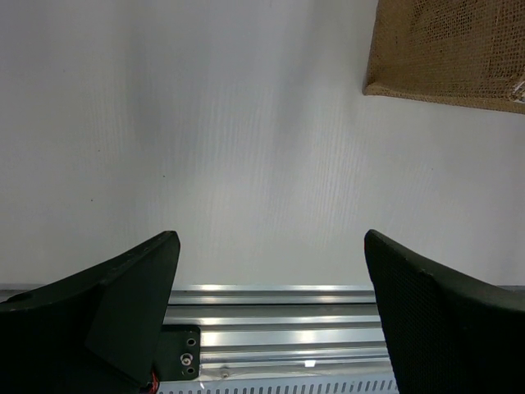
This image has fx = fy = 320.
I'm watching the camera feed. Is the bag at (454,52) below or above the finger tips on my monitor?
above

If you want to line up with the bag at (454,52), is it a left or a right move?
right

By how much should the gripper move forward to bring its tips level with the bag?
4.4 in

